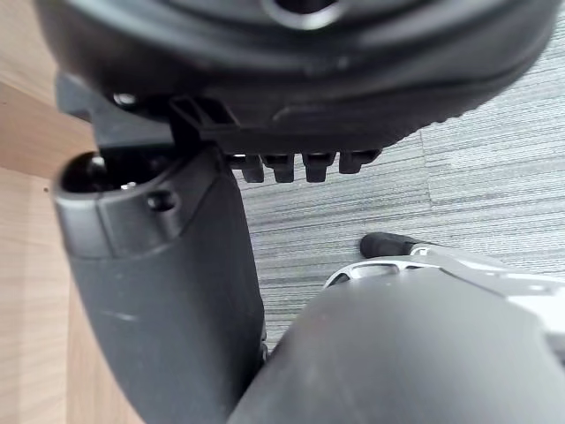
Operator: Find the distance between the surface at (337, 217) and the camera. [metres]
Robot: Approximately 0.597 m
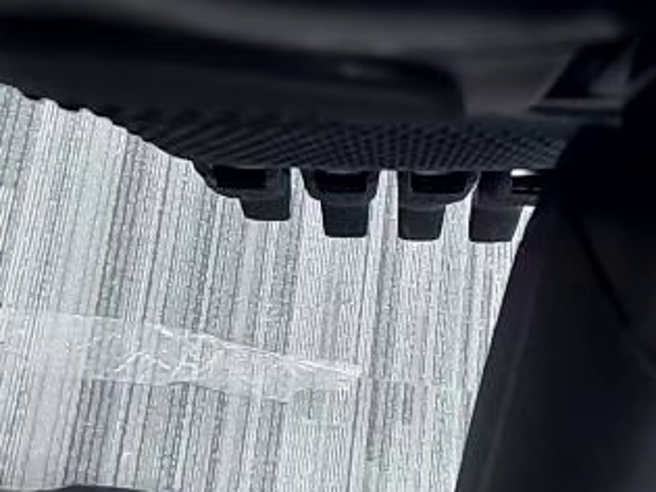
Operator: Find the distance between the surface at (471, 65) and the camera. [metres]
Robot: Approximately 0.053 m
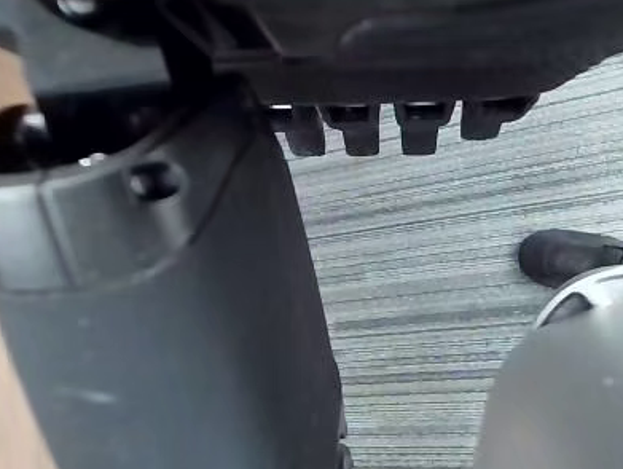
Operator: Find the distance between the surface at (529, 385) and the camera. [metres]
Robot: Approximately 0.153 m
